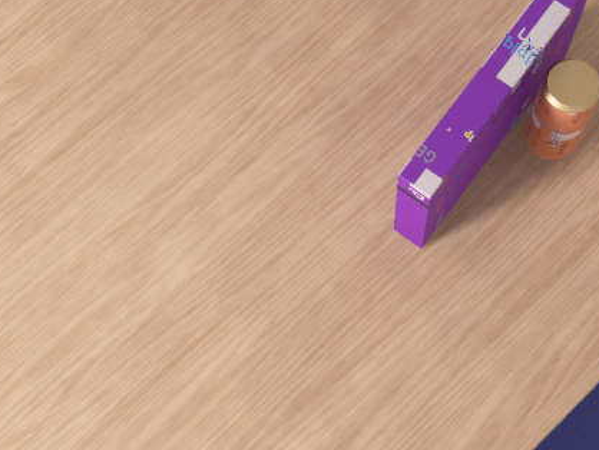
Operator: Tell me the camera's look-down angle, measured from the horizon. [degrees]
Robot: 73
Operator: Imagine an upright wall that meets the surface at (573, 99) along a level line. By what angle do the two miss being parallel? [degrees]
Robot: 88
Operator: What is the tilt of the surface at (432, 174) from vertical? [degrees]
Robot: 90
